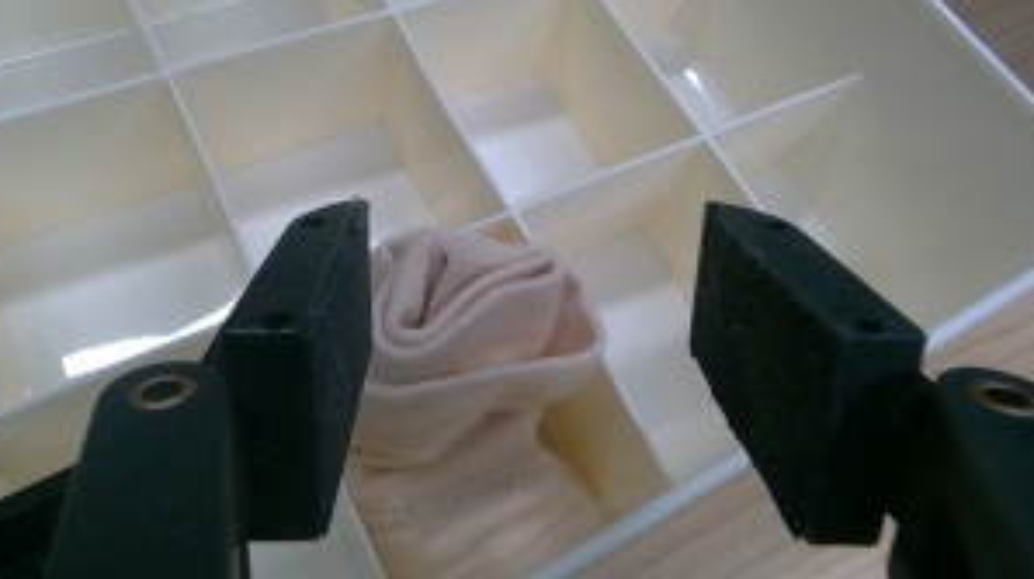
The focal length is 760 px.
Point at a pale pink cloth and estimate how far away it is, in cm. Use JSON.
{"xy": [490, 334], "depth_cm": 13.8}
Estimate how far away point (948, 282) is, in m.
0.194
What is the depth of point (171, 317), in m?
0.195
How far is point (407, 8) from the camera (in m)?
0.195
